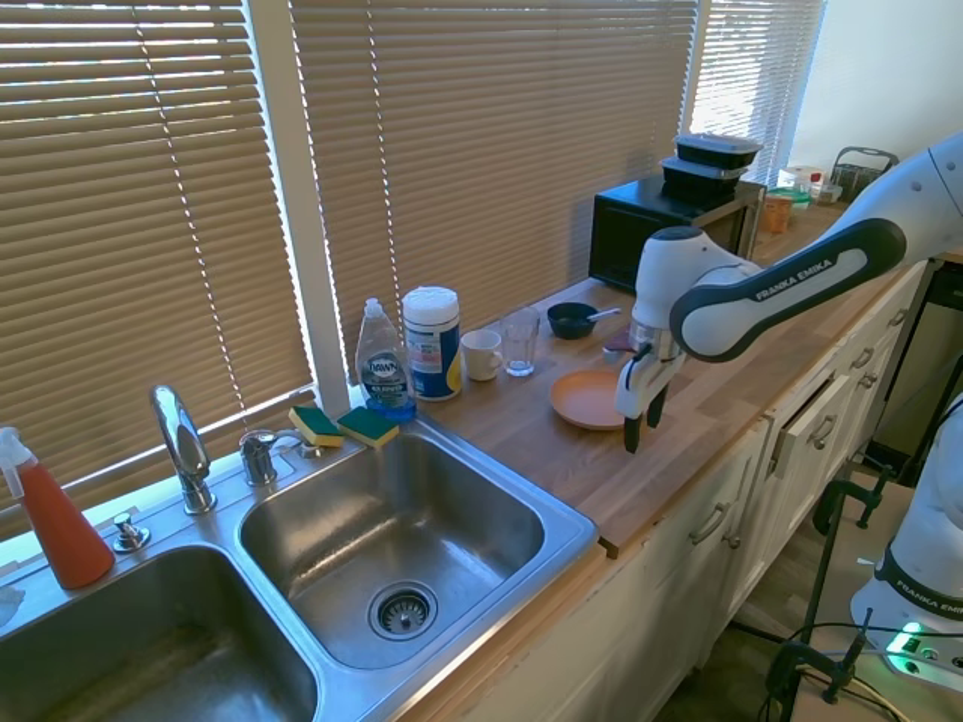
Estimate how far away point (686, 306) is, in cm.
73.7
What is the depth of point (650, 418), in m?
1.018
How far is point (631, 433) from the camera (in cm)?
93.8
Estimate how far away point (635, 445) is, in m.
0.947
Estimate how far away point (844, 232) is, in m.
0.642
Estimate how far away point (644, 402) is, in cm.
88.5
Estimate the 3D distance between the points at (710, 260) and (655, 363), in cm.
16.3
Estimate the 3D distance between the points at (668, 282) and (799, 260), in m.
0.179
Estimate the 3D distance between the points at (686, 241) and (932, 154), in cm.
26.5
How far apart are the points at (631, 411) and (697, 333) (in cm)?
17.7
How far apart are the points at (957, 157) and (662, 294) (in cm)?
33.7
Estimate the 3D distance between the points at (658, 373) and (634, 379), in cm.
7.7
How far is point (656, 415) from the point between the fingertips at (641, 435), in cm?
4.5
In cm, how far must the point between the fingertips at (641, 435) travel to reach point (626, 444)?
5.0
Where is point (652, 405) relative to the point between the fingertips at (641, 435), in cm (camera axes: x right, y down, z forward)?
2.1, -4.9, 1.2
